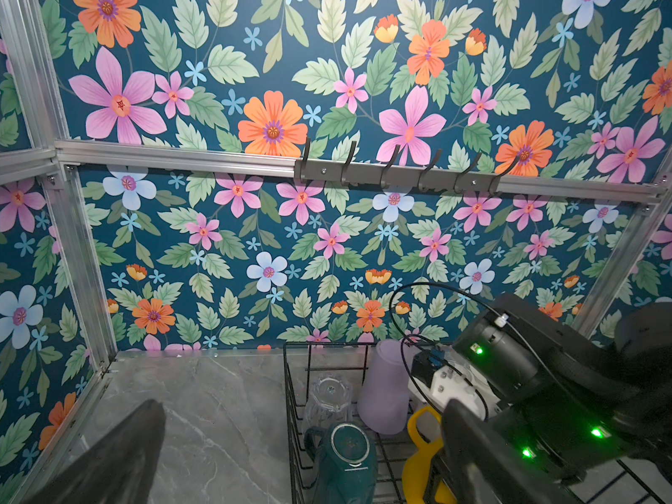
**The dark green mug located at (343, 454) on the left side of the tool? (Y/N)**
N

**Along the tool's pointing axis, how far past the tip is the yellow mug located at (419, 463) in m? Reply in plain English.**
I'd say 0.118 m.

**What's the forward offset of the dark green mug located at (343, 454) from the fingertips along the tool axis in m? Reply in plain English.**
It's 0.131 m.

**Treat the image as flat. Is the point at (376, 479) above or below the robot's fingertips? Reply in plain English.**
The point at (376, 479) appears below the robot's fingertips in the image.

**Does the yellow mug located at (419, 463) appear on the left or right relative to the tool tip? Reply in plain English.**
Going by the photo, right.

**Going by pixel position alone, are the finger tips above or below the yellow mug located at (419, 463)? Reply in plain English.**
In the picture, the finger tips are above the yellow mug located at (419, 463).

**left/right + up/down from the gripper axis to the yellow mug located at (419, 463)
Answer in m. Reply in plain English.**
Move 0.126 m to the right and 0.247 m down.

